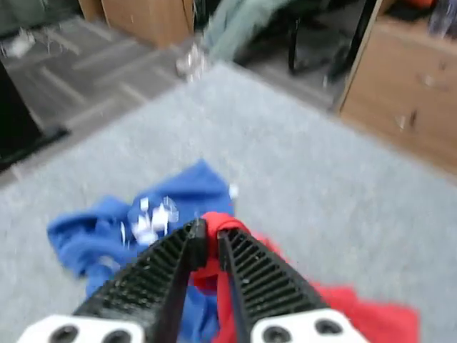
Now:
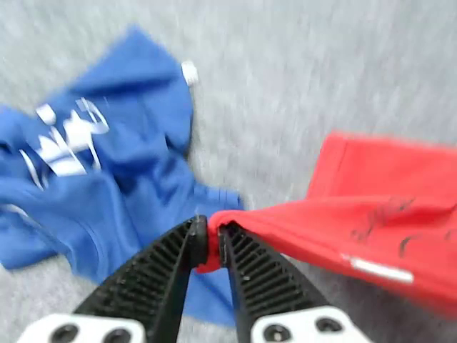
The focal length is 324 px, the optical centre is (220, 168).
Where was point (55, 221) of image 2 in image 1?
hidden
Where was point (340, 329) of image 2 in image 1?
on the gripper
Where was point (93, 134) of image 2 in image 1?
[169, 220]
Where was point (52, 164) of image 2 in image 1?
[139, 235]
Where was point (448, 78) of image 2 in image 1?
[415, 220]
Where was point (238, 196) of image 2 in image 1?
hidden
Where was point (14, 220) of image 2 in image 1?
[103, 270]
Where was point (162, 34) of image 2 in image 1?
[218, 165]
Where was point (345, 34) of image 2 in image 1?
[342, 182]
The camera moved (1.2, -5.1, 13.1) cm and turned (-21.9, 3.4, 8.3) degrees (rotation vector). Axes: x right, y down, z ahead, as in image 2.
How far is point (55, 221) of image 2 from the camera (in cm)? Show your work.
Same point in image 1: hidden, so can't triangulate
Depth by eye ≈ 23.9 cm
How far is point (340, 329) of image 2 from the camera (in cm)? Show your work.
Same point in image 1: it moves with the camera, so can't triangulate
Depth by eye ≈ 7.4 cm
